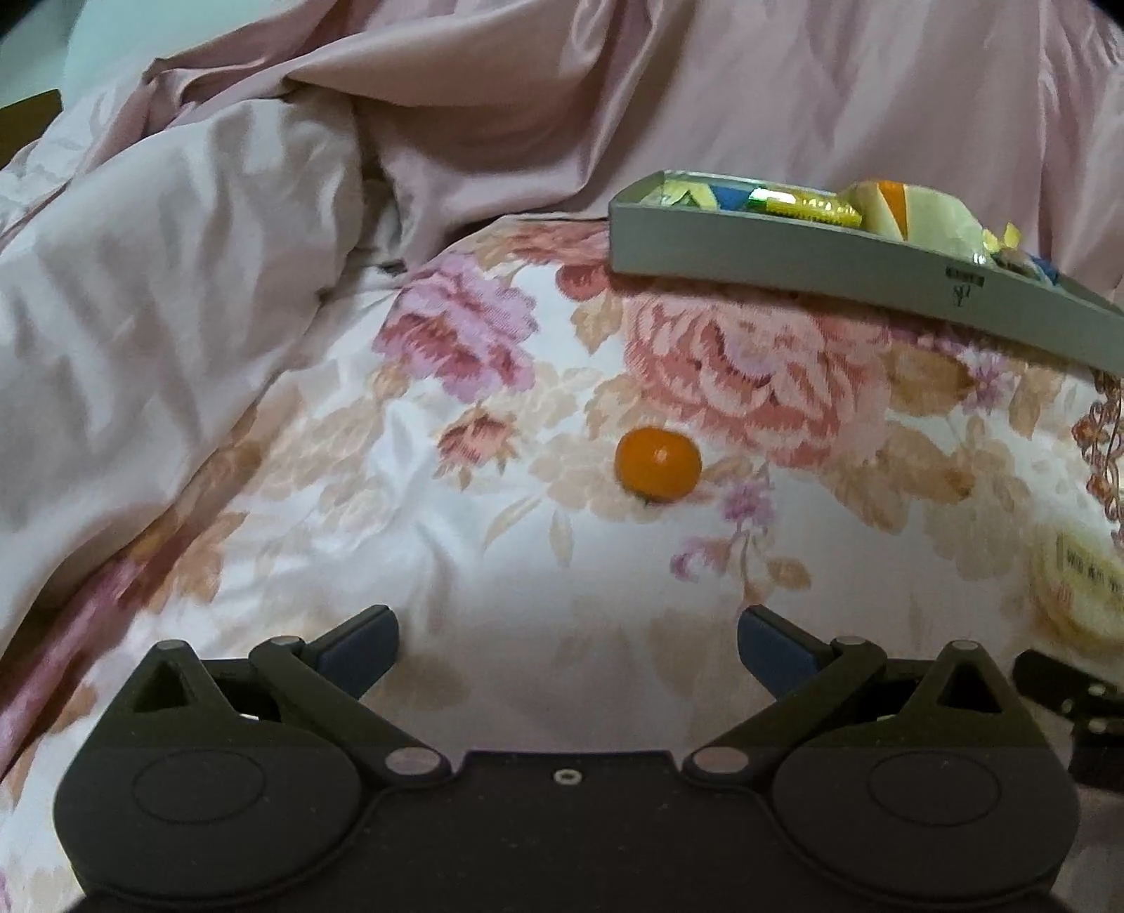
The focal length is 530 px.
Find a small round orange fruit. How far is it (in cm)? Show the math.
Position in the image: (658, 463)
Edge pixels: (614, 455), (700, 476)
Size in pixels = √((700 − 614)² + (476 − 455)²) = 89 px
Actual size ≈ 3.8 cm
Distance = focal length × actual size ÷ size in pixels = 530 × 3.8 ÷ 89 = 22.6 cm
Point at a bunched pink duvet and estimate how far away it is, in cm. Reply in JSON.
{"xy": [492, 105], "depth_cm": 32.7}
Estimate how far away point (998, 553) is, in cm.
18.6
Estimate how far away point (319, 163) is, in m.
0.268
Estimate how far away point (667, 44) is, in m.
0.397
